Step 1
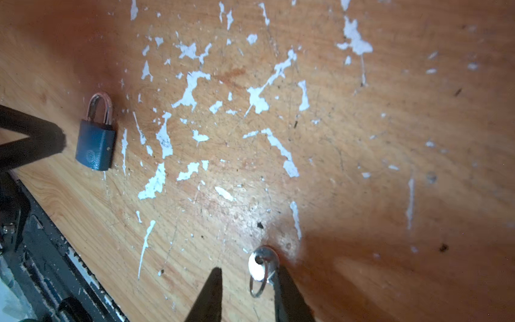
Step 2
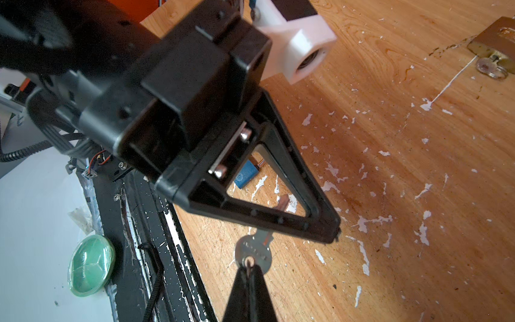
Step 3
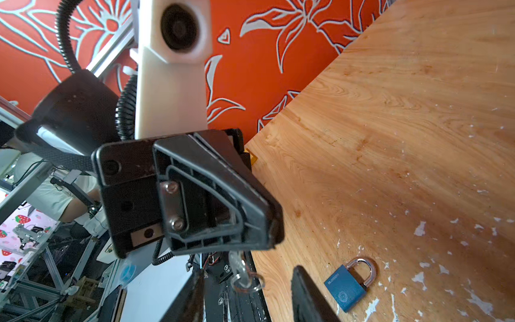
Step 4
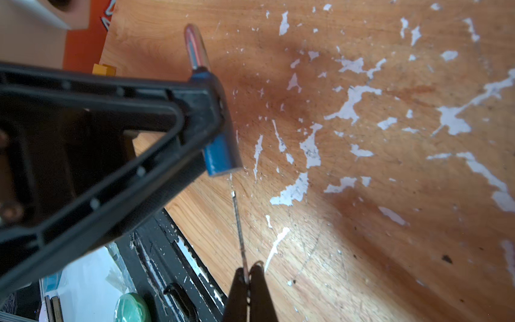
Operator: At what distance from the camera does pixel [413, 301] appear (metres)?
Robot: 0.117 meters
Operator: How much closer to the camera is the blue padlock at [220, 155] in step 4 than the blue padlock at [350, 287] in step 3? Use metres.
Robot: 0.180 meters
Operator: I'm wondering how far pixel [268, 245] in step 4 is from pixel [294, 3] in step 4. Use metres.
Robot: 0.197 meters
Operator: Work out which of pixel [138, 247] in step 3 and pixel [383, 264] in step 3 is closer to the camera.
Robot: pixel [138, 247] in step 3
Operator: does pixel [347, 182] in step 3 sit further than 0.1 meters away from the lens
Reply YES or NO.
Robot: YES
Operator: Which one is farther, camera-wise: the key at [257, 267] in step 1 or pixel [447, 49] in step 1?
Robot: the key at [257, 267] in step 1
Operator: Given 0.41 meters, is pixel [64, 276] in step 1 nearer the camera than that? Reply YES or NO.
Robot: YES
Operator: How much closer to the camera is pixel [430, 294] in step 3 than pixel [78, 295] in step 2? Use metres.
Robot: 0.050 meters
